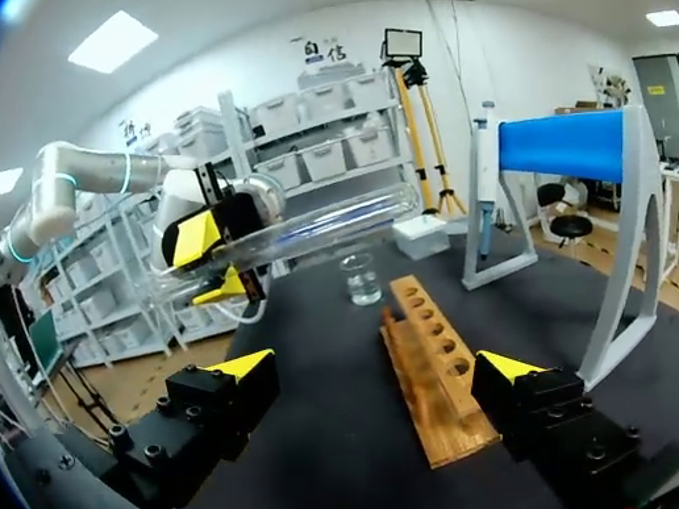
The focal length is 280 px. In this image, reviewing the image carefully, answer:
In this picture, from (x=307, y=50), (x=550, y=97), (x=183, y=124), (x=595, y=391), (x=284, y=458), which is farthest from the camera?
(x=550, y=97)

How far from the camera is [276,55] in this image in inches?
78.90

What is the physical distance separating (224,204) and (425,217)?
0.559 meters

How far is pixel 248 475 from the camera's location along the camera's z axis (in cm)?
23.0

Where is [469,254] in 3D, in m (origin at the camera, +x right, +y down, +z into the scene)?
(0.218, 0.000, 0.433)

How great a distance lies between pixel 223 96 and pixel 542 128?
1995 mm

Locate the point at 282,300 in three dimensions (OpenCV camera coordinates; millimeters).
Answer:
(-143, 112, 672)

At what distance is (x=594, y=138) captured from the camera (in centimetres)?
15.8

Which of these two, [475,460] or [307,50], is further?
[307,50]

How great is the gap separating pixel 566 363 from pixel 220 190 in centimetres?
40.2

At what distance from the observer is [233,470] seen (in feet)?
0.787

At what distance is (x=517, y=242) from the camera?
21.07 inches

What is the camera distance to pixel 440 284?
50.0cm

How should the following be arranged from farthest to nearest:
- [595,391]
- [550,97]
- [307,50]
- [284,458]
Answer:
1. [550,97]
2. [307,50]
3. [284,458]
4. [595,391]

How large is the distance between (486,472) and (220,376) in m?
0.238

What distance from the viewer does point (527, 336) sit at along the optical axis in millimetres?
290

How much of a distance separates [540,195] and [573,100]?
7.740 feet

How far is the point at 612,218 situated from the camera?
1.769m

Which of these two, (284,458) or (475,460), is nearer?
(475,460)

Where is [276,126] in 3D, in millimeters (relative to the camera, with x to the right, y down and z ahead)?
(-446, -861, 1724)

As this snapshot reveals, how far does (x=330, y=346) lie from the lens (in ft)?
1.420

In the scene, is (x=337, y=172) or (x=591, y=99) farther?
(x=591, y=99)

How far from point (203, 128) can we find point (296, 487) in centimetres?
212.3
